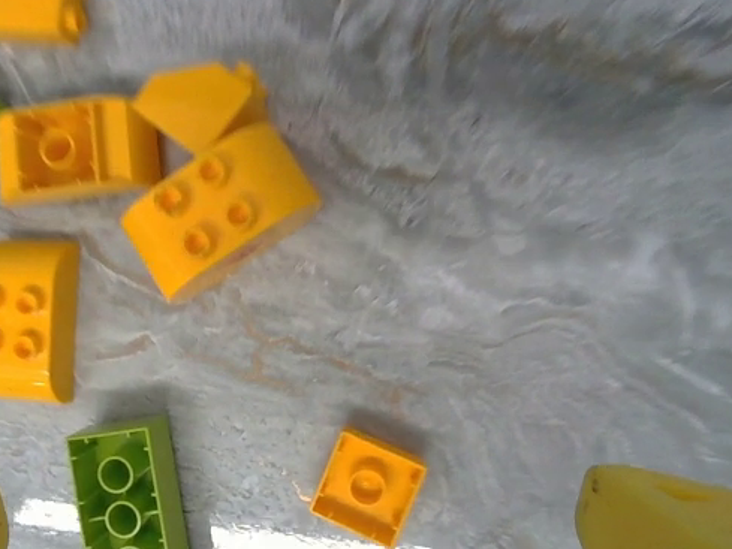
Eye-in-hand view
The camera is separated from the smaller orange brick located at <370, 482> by 21 cm.
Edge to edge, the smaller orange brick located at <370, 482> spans 3 cm.
